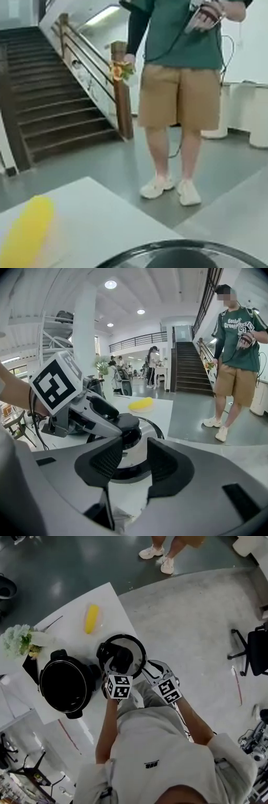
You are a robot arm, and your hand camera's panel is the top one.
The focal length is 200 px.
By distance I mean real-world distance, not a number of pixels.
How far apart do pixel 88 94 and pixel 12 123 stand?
150.5 cm

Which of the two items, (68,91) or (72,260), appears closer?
(72,260)

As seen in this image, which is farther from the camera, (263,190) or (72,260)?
(263,190)

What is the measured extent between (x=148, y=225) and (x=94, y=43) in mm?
5864

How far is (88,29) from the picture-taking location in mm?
5244

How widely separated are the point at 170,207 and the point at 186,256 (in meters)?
1.127

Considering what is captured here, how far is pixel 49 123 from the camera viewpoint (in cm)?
274.7

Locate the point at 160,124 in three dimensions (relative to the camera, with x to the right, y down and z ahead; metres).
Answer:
(0.131, -0.049, 1.045)

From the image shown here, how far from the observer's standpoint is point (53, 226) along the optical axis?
0.327 metres

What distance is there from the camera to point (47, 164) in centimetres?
223.2

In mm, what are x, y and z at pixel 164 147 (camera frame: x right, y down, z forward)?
(172, 72, 1165)

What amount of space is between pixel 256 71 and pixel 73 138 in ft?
8.159

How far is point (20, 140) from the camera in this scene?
2107 mm

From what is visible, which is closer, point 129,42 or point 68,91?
point 129,42

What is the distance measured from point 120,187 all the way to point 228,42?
245.1 centimetres

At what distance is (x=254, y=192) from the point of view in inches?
59.00

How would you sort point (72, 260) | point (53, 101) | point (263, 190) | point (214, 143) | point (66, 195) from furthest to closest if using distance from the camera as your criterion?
1. point (53, 101)
2. point (214, 143)
3. point (263, 190)
4. point (66, 195)
5. point (72, 260)

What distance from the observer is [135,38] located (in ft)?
3.375

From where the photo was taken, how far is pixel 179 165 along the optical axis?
1.755 metres

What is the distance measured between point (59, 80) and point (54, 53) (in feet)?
3.786

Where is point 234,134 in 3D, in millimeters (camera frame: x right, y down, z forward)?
(1434, -64, 2690)

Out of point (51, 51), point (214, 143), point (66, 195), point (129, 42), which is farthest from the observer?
point (51, 51)

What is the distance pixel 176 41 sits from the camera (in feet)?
3.038
